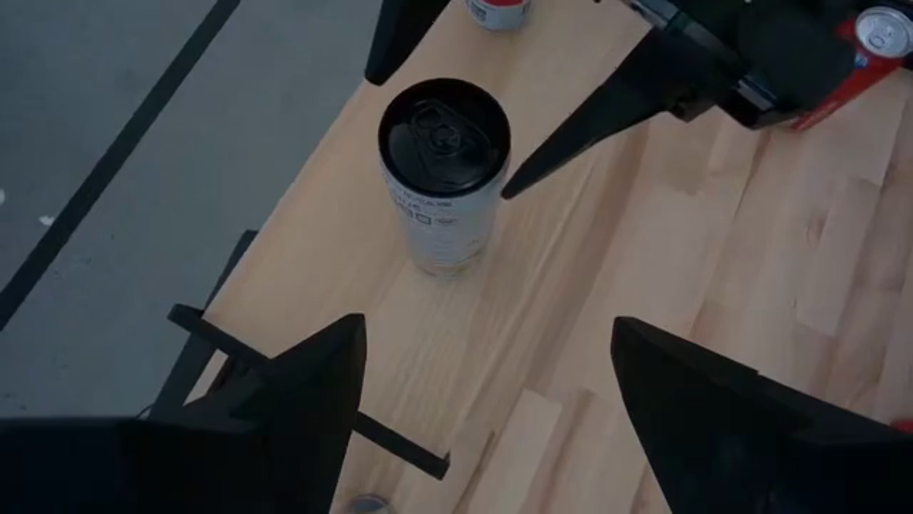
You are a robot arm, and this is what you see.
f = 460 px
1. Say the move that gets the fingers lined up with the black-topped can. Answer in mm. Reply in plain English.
Needs 16 millimeters left and 42 millimeters up to point at the black-topped can.
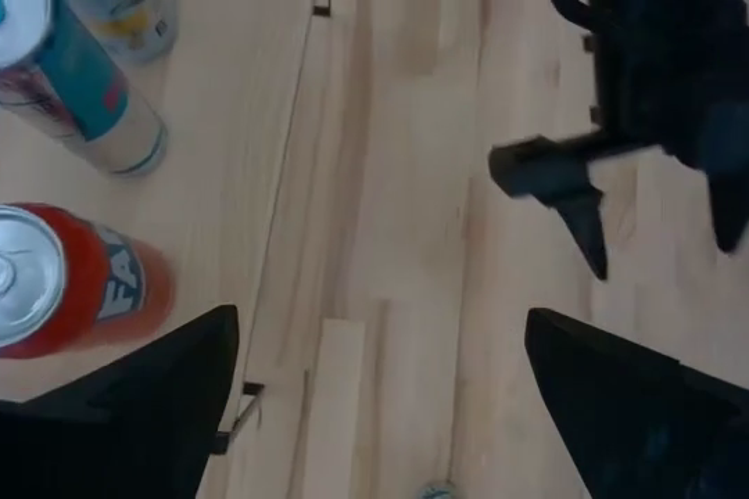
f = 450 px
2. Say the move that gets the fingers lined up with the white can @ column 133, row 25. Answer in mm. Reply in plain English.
Needs 145 millimeters left and 94 millimeters up to point at the white can @ column 133, row 25.
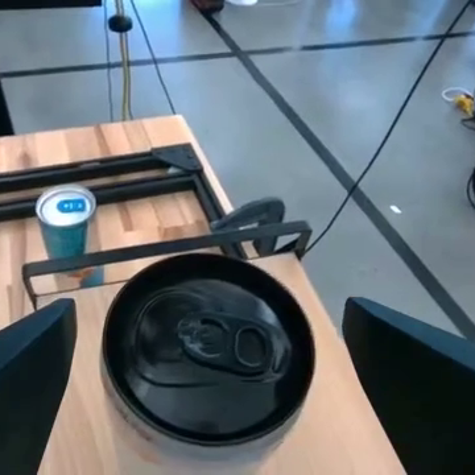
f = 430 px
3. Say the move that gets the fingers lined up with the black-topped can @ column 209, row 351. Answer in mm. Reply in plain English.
Needs 1 millimeter left and 11 millimeters down to point at the black-topped can @ column 209, row 351.
